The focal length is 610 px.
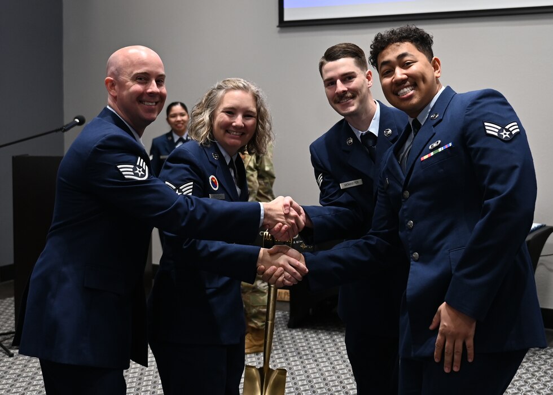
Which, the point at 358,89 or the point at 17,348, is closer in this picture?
the point at 358,89

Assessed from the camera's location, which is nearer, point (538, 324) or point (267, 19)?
point (538, 324)

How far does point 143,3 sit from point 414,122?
488cm

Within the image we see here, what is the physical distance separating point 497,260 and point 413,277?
230 millimetres

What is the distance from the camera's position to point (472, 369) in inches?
56.1

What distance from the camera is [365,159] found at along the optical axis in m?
2.14

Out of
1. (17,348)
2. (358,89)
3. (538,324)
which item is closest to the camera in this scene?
(538,324)

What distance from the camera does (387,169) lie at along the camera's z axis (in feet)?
5.76

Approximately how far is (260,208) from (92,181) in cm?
53

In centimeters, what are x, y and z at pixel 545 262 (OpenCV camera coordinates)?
(196, 47, 446)

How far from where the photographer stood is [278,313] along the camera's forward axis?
4.82 m

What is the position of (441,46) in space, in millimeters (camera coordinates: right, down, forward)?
(1284, -1174, 4773)

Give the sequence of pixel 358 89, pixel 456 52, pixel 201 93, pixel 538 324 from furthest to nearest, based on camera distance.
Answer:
pixel 201 93 → pixel 456 52 → pixel 358 89 → pixel 538 324

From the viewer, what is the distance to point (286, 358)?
12.4 ft

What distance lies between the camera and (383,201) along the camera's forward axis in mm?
1896

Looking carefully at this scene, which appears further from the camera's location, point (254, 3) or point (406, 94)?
point (254, 3)

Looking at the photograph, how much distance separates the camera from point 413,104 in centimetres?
164

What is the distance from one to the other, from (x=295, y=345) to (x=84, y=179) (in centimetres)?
264

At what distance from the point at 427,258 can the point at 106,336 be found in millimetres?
879

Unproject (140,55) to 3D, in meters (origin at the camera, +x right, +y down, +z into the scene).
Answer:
(-0.41, -0.43, 1.87)

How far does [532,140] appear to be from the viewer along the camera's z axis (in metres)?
4.52

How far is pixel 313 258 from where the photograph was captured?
214 centimetres

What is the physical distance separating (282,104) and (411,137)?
3708 millimetres
